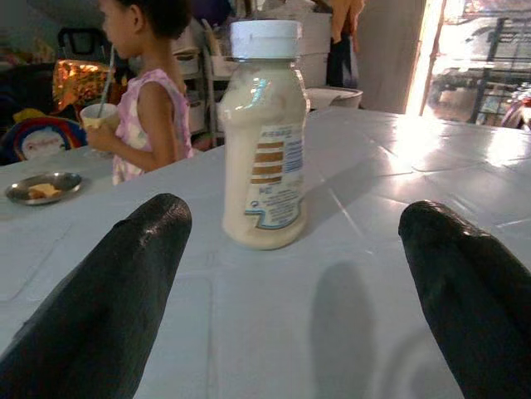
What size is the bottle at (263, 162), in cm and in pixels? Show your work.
True size ≈ 13.7 cm
Edge pixels: (263, 20), (263, 248)
Apparent size = 248 - 20 = 228 px
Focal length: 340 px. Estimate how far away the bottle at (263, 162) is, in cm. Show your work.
Depth = focal length · true size / apparent size = 340 · 13.7 / 228 = 20.4 cm
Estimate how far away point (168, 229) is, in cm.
8.7
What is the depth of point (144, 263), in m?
0.072
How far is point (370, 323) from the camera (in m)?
0.175
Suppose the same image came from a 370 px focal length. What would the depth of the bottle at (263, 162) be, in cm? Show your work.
Depth = focal length · true size / apparent size = 370 · 13.7 / 228 = 22.2 cm
